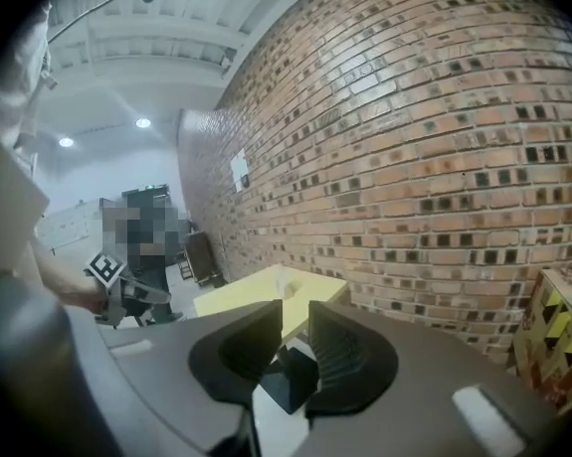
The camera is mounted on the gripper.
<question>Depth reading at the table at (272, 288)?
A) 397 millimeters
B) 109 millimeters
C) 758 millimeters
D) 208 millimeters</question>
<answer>C</answer>
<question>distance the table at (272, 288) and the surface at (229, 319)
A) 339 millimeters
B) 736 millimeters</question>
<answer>B</answer>
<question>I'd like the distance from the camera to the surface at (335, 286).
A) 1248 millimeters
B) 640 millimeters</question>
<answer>B</answer>
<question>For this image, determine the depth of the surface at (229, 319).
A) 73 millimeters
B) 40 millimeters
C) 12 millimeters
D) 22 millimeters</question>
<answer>A</answer>
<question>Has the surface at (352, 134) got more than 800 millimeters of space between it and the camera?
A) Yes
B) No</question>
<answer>B</answer>
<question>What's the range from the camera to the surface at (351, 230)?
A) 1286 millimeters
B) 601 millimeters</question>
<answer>B</answer>
